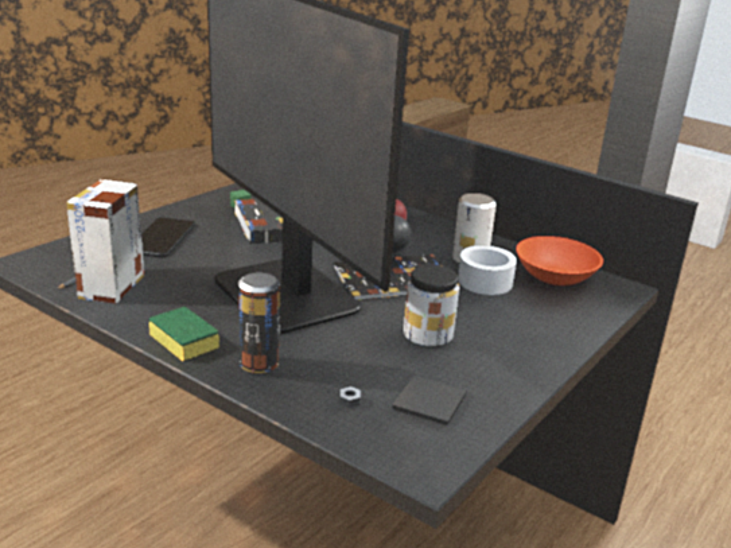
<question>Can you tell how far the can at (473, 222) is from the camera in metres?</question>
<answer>1.43m</answer>
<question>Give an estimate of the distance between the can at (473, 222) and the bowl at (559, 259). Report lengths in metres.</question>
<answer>0.20m</answer>
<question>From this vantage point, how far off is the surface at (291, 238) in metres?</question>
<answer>1.29m</answer>
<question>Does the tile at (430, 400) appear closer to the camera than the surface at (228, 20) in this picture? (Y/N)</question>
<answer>Y</answer>
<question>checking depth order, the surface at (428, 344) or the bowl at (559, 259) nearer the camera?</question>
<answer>the surface at (428, 344)</answer>
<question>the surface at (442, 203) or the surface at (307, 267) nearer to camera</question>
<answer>the surface at (307, 267)</answer>
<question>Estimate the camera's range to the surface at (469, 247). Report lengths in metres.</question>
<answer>1.45m</answer>
